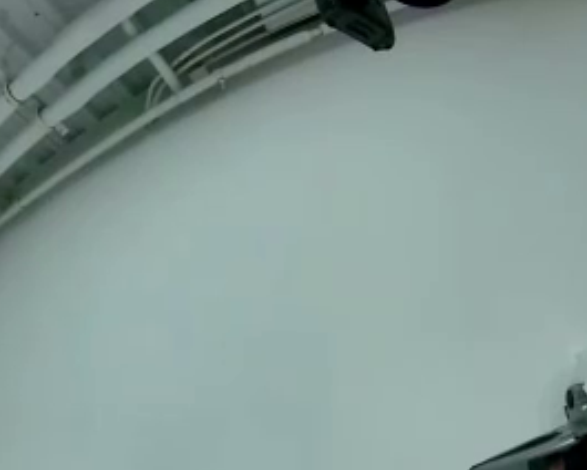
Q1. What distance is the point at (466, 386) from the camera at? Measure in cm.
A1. 73.3 cm

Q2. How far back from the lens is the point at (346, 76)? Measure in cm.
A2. 130.8 cm

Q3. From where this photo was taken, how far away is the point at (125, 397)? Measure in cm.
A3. 83.2 cm

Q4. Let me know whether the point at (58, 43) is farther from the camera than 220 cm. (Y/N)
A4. N

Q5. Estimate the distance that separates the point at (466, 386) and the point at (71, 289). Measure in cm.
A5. 131.0 cm

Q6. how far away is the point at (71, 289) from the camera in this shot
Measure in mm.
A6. 1092 mm

